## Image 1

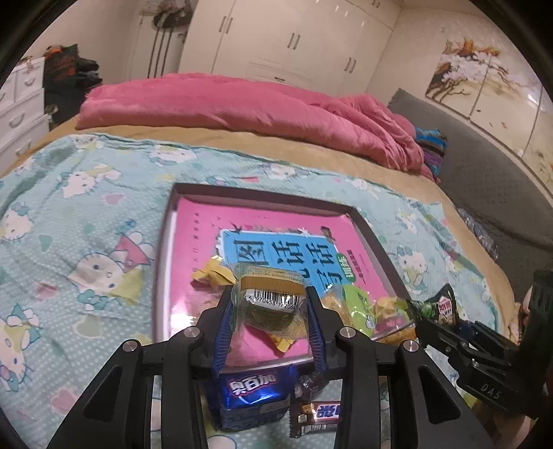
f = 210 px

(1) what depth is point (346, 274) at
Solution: 0.277 m
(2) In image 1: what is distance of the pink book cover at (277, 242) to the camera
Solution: 0.277 m
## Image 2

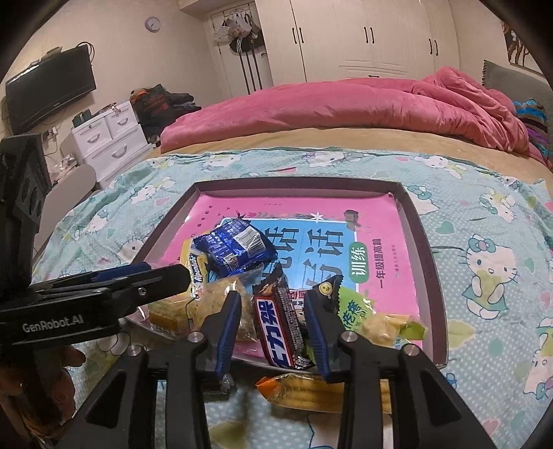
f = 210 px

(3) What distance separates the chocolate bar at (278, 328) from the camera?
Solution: 0.128 m
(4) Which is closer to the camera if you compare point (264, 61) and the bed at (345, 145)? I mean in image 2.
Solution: The bed at (345, 145)
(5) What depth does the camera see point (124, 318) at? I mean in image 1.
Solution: 0.148 m
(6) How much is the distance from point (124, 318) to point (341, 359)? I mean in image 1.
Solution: 0.181 m
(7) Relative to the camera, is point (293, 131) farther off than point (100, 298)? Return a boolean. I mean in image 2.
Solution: True
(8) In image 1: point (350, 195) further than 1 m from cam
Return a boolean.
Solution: False
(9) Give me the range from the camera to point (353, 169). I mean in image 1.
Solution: 0.584 m
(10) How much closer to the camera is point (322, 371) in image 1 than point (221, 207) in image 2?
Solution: 0.228 m
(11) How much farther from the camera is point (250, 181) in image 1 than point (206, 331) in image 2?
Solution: 0.290 m
